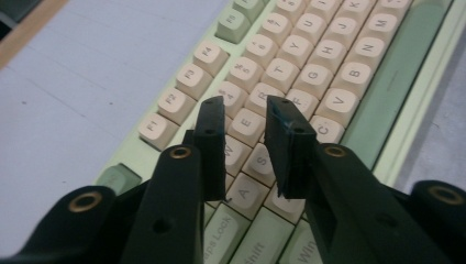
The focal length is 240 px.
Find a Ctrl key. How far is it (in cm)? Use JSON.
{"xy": [226, 227], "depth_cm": 11.2}
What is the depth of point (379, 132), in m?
0.115
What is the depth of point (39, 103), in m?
0.229
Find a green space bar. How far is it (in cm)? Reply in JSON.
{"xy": [374, 118], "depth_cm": 11.8}
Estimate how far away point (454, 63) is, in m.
0.146
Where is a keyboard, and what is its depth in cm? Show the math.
Position in the image: (348, 56)
Edges: (204, 37), (396, 176)
Apparent size = sqrt((396 - 204)^2 + (176 - 37)^2) = 237 px
Actual size: about 14.1 cm
Depth = focal length * actual size / apparent size = 240 * 14.1 / 237 = 14.3 cm
